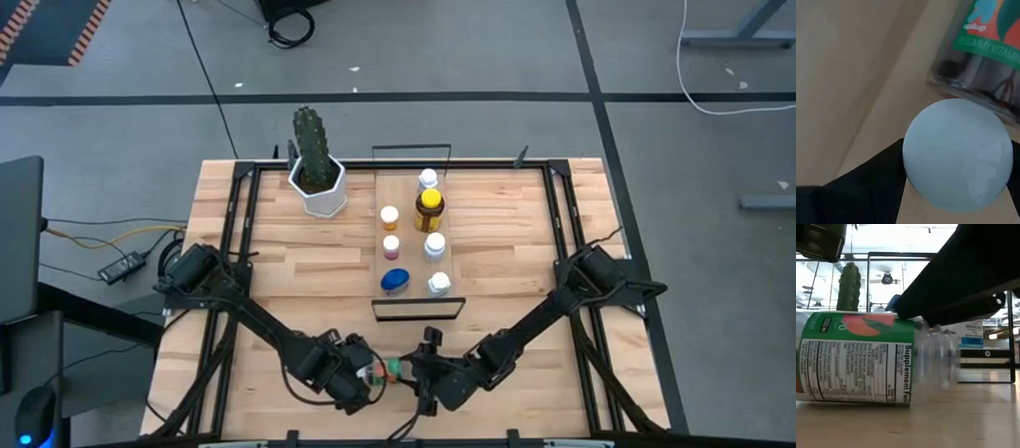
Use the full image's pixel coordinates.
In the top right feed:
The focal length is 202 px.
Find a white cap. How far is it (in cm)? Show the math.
Position in the image: (958, 163)
Edges: (957, 98), (957, 211)
Size in pixels = 211 - 98 = 113 px
Actual size: about 4.9 cm
Depth = focal length * actual size / size in pixels = 202 * 4.9 / 113 = 8.8 cm
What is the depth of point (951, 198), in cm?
8.4
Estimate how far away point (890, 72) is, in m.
0.14
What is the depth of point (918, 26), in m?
0.14
